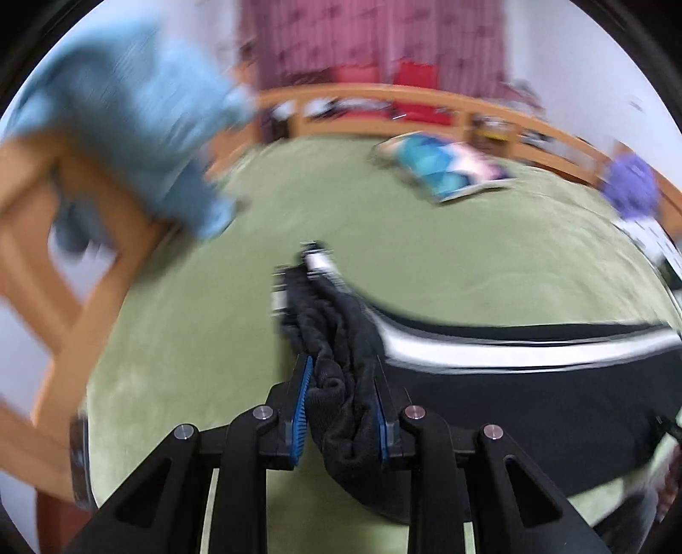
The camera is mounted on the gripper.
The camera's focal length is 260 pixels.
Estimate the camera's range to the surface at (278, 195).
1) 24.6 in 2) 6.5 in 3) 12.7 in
1)

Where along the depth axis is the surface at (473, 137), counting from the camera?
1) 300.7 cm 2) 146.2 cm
2)

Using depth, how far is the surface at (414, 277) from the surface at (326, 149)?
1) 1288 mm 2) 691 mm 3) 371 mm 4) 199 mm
2)

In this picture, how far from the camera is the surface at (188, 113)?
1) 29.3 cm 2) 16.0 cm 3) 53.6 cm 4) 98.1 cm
1)

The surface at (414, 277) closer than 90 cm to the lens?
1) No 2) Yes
2)

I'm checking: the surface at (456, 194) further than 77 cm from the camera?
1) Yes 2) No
2)

